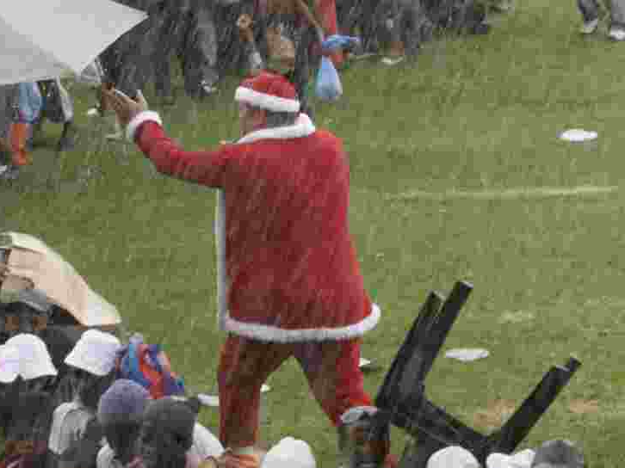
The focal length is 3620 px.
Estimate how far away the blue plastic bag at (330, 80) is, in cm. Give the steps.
Endpoints: (326, 56), (326, 100)
Physical size: about 38.5 cm
Apparent size = 100 - 56 = 44 px
Depth = focal length * physical size / apparent size = 3620 * 38.5 / 44 = 3167.5 cm
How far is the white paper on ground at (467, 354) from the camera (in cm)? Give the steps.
Endpoints: (444, 355), (489, 355)
Physical size: about 25.1 cm
Apparent size = 489 - 444 = 45 px
Depth = focal length * physical size / apparent size = 3620 * 25.1 / 45 = 2019.2 cm
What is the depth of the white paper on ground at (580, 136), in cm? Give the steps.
Endpoints: (558, 135), (597, 135)
Physical size: about 32.6 cm
Apparent size = 597 - 558 = 39 px
Depth = focal length * physical size / apparent size = 3620 * 32.6 / 39 = 3025.9 cm
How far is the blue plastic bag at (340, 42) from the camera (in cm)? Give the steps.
Endpoints: (321, 43), (359, 39)
Physical size: about 33.0 cm
Apparent size = sqrt((359 - 321)^2 + (43 - 39)^2) = 38 px
Depth = focal length * physical size / apparent size = 3620 * 33.0 / 38 = 3143.7 cm
